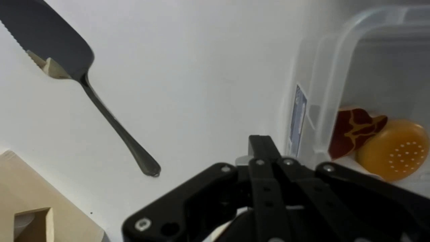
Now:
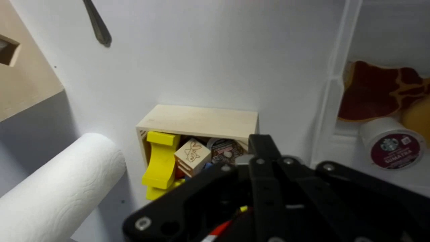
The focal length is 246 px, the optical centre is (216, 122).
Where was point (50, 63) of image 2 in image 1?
[83, 211]
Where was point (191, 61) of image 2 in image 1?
hidden
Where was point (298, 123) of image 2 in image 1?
hidden
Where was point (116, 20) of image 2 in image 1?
[164, 149]
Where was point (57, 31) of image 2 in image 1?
[91, 177]
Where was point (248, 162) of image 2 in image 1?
on the gripper
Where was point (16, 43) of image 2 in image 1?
[46, 209]
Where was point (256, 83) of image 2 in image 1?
hidden
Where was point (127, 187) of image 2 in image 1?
out of view
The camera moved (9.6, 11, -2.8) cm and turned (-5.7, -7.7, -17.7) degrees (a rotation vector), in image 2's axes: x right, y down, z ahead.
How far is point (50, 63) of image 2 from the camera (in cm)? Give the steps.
Same point in image 1: (83, 211)
Lens distortion: small
Corrected for the turn = (83, 211) rotated by (5.7, 7.7, 17.7) degrees = (110, 144)
Parallax in y = 144 - 63 = 81 px
Pixels from centre = 144 - 122 = 22 px
Depth = (focal length * move down - pixels from centre * move ahead) / parallax = (246 * 11 - 22 * (-2.8)) / 81 = (2706 - (-61.6)) / 81 = 2767.6 / 81 = 34.2 cm
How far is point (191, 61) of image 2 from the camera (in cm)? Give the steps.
Same point in image 1: hidden, so can't triangulate
Estimated depth ≈ 29.5 cm
